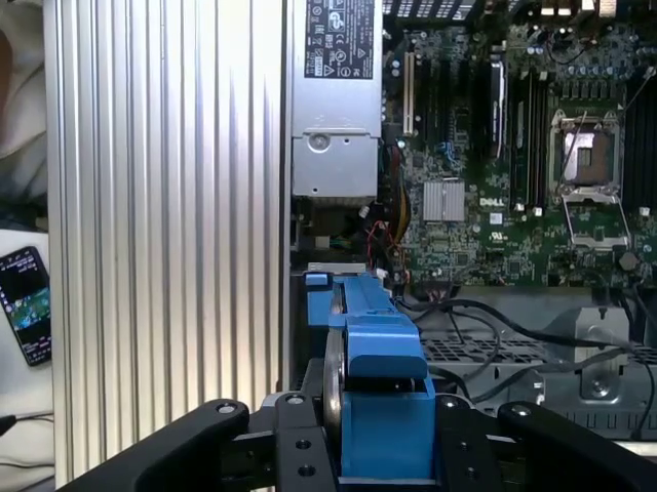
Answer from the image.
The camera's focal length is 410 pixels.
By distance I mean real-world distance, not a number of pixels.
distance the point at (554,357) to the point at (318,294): 10 inches.
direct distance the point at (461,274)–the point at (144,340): 15 inches.
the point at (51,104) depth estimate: 18 inches.
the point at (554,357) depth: 15 inches.
